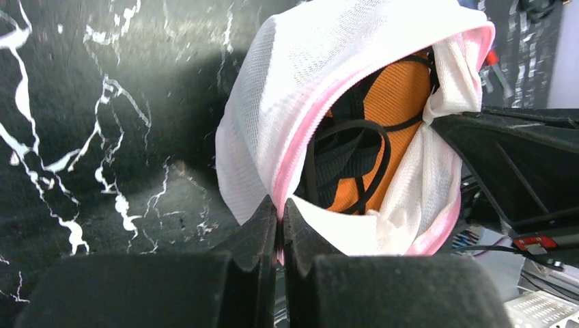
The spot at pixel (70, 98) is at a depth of 184 mm.
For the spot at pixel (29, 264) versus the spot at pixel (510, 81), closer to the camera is the spot at pixel (29, 264).
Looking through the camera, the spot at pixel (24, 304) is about 195 mm away.
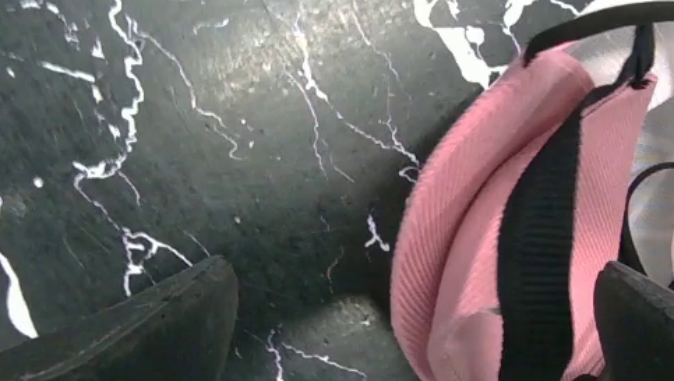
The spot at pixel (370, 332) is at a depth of 248 mm.
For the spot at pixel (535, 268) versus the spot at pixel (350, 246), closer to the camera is the spot at pixel (535, 268).
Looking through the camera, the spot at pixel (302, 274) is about 244 mm away.
